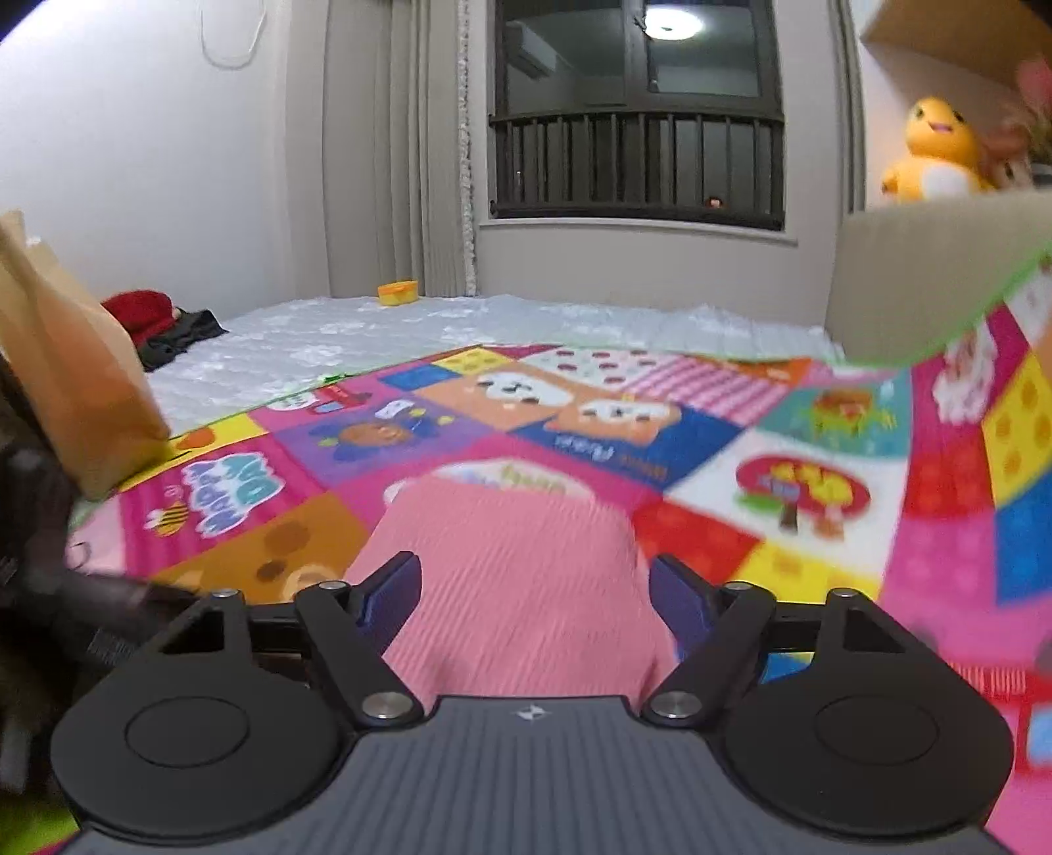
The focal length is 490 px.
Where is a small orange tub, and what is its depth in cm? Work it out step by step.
Pixel: (396, 291)
Opposite edges: (377, 296), (418, 290)
Span in pixels = sqrt((418 - 377)^2 + (296 - 290)^2) = 41 px
True span: about 12.2 cm
Distance from the camera = focal length * true span / span in pixels = 490 * 12.2 / 41 = 145.8 cm
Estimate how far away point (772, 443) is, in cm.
46.9
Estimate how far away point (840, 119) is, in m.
1.318
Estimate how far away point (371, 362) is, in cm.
80.7
